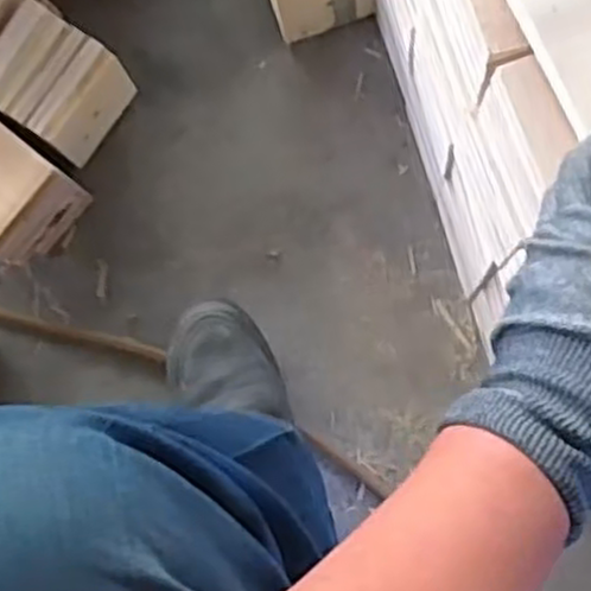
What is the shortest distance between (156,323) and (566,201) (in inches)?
18.95

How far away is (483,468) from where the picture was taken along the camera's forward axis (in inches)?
13.28

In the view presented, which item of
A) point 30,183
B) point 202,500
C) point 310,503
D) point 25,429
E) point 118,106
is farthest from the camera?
point 118,106

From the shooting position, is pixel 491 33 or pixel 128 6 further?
pixel 128 6

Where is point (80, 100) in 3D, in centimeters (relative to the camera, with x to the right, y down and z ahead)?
(-18.7, -16.9, 78.1)

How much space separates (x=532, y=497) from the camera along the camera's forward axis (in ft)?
1.08

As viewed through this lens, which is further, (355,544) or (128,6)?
(128,6)

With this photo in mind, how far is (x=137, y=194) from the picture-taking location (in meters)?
0.82

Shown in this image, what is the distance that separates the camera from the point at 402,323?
0.78 metres

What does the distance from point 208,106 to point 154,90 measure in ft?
0.17

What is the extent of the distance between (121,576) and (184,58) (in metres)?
0.64

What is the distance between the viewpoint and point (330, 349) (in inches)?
31.03

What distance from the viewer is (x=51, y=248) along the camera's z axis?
0.83 meters

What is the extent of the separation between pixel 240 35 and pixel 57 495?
2.097ft

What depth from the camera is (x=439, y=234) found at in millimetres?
786

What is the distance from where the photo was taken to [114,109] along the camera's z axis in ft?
2.68

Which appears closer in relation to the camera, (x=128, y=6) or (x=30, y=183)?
(x=30, y=183)

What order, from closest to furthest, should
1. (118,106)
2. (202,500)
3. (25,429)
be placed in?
(25,429)
(202,500)
(118,106)

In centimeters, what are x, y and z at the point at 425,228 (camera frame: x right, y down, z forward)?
(11.5, -5.9, 78.9)

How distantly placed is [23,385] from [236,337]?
0.21 meters

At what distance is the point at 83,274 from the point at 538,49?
48.3 centimetres

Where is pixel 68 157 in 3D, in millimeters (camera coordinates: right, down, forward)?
(-201, -122, 792)

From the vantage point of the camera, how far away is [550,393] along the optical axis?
1.164ft
